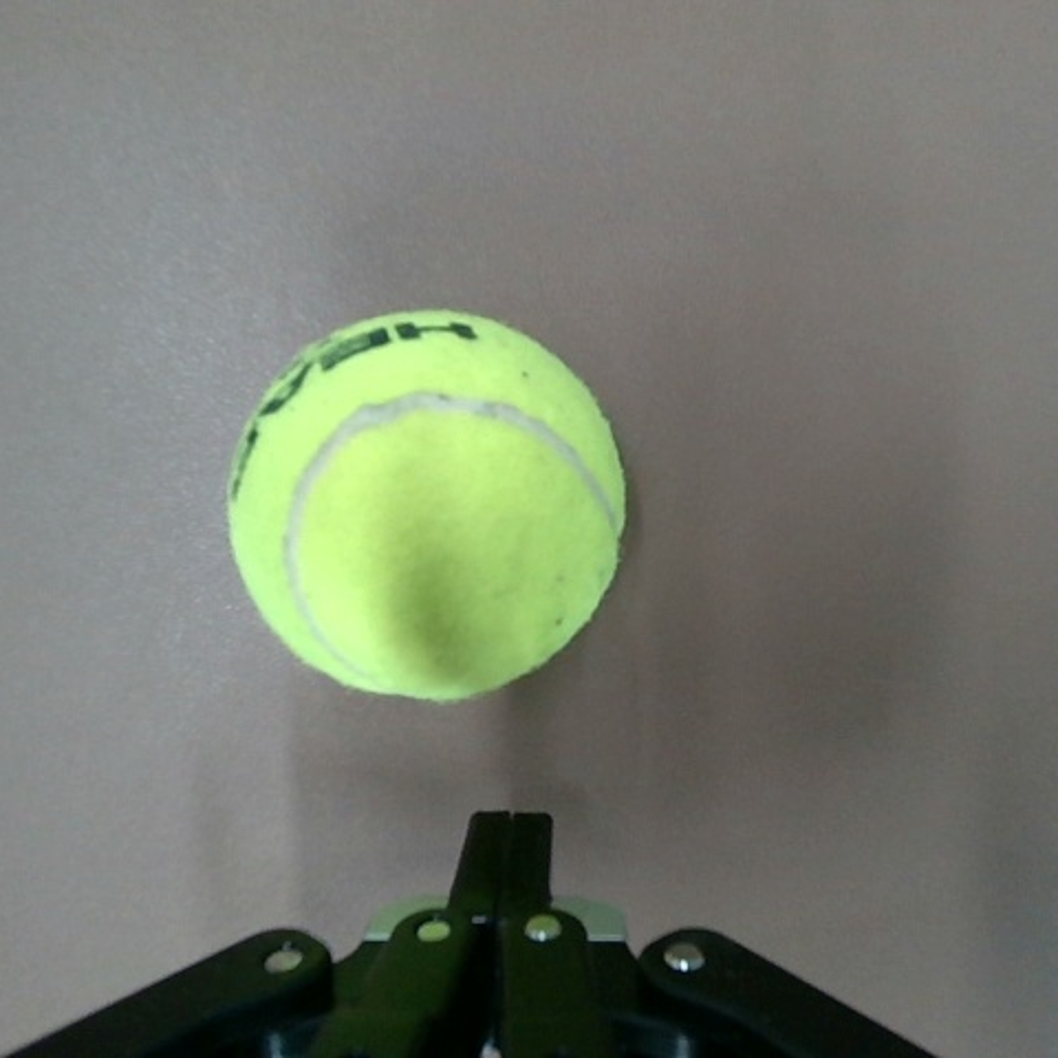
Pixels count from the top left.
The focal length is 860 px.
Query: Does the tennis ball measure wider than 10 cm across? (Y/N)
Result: N
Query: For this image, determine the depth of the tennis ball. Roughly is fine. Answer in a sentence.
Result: I'd estimate 12 cm.
